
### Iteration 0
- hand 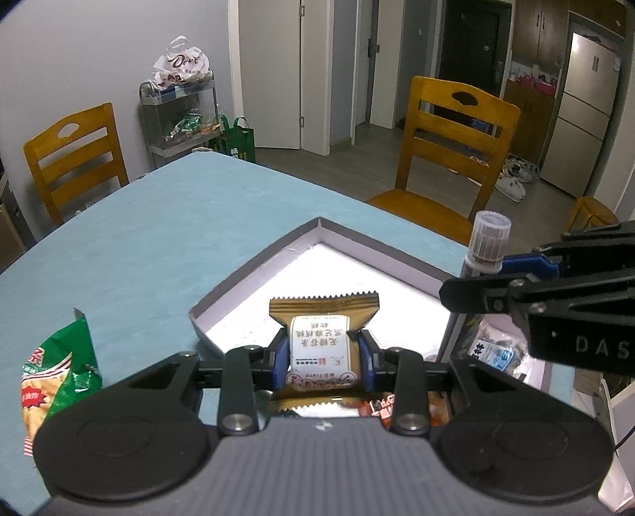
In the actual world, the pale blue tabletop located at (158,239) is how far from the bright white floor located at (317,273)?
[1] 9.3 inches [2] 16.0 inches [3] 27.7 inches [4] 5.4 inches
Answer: 1
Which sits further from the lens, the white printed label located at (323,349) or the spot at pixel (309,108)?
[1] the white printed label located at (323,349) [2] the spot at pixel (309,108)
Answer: 2
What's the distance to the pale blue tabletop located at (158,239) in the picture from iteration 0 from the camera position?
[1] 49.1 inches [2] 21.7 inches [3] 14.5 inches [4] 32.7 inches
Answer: 3

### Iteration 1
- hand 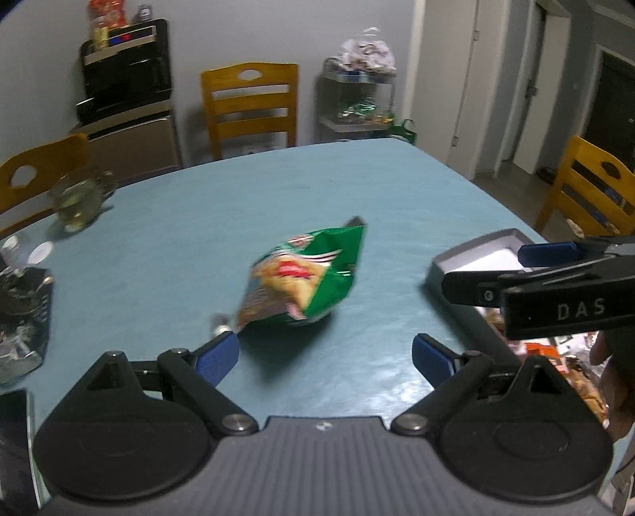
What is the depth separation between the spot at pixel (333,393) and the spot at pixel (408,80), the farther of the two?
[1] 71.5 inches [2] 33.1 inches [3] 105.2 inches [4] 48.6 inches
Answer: 4

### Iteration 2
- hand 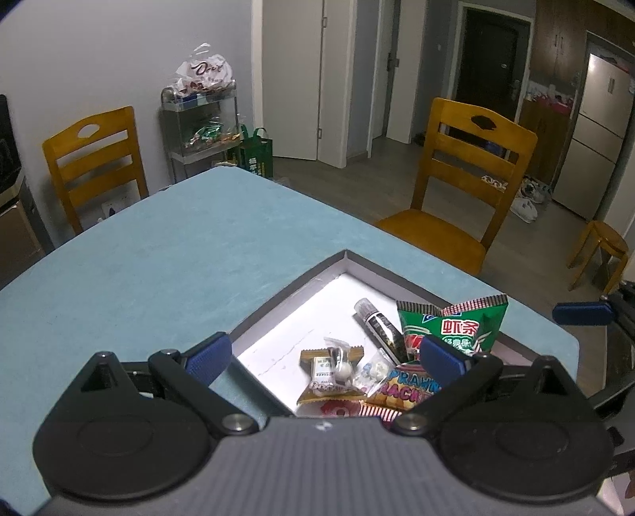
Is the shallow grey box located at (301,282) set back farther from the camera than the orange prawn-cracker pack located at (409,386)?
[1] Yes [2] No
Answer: 1
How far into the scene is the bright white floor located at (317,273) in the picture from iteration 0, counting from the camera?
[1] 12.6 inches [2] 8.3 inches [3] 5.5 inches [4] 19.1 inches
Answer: 1
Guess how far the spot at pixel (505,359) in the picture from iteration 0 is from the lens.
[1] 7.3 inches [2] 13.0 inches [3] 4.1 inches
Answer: 1
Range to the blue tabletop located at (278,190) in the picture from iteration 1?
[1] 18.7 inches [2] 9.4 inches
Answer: 1
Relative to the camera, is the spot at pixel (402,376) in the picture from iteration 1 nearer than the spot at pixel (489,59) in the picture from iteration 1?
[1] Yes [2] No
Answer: 1
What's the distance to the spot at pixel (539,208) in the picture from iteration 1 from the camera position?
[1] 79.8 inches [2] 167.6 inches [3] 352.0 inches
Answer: 1
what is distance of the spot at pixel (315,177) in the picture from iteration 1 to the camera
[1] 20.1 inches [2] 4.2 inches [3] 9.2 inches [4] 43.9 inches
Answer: 1
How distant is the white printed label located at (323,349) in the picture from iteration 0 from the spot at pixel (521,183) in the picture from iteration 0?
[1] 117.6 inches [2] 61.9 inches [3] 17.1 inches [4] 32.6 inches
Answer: 1
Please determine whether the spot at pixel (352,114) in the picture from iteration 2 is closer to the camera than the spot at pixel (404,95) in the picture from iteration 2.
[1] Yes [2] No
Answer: 1
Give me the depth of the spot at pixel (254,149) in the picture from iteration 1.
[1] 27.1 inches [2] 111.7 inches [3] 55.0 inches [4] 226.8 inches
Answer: 3
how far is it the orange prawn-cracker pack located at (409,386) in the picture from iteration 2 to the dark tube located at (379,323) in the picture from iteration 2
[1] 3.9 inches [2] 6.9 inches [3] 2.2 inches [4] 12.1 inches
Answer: 1
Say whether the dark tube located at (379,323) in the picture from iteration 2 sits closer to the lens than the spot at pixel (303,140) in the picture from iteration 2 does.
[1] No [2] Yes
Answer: 2
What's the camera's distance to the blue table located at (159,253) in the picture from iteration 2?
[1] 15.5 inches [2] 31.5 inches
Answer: 1
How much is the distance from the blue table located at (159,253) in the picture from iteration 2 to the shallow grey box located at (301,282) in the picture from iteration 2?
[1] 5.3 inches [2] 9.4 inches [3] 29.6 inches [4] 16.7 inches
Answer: 2
